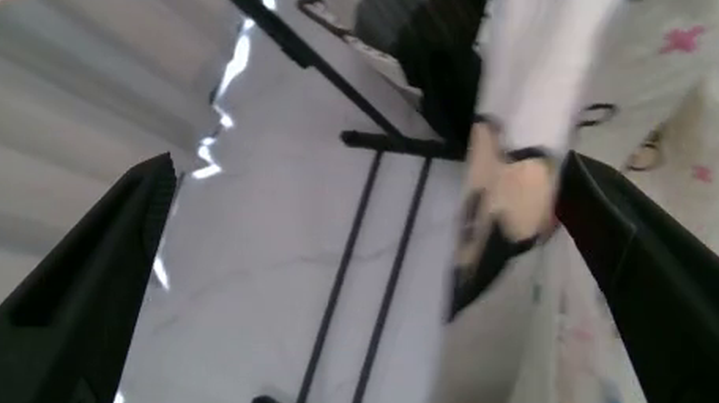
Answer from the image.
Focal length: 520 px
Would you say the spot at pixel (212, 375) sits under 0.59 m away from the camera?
nope

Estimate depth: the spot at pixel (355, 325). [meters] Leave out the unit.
1.23

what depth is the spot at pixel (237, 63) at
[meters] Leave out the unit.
1.67

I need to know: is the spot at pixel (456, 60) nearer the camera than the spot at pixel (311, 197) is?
yep

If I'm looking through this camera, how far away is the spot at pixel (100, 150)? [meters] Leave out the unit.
1.31

